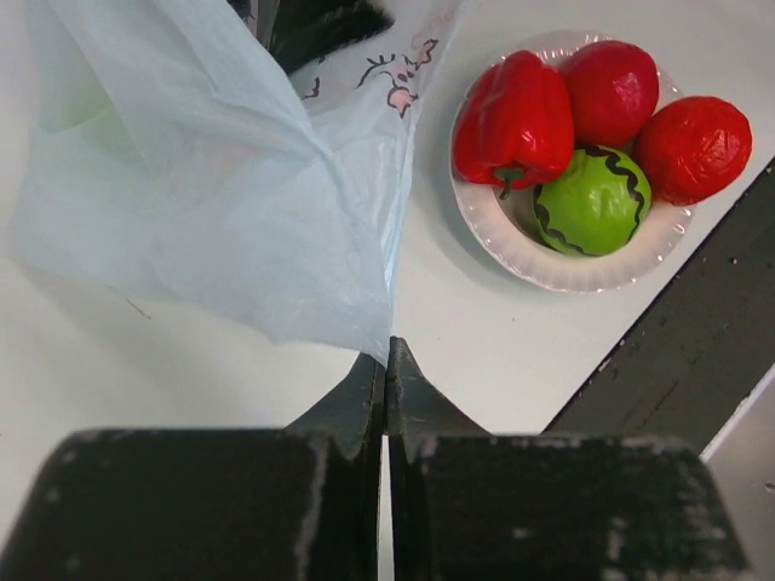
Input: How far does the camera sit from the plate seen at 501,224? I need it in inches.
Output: The camera is 14.4 in from the plate seen at 501,224.
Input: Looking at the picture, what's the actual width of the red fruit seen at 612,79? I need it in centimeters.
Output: Just about 6.3 cm.
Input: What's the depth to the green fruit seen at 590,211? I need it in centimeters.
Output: It's 32.2 cm away.
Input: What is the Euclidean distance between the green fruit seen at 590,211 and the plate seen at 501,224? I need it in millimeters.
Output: About 67 mm.
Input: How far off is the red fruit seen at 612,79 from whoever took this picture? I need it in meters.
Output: Roughly 0.326 m.
